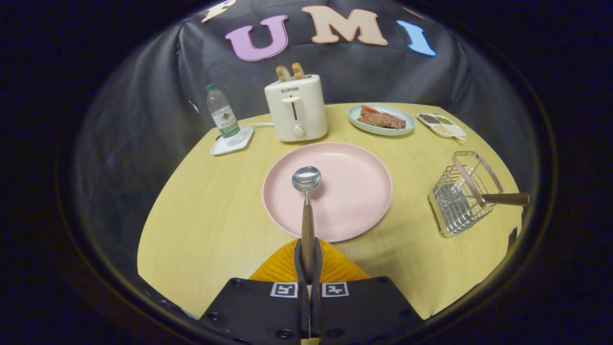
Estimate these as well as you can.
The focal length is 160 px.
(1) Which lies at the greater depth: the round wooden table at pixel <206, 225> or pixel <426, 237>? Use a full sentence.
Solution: Of the round wooden table at pixel <206, 225> and pixel <426, 237>, the more distant from the viewpoint is the round wooden table at pixel <206, 225>.
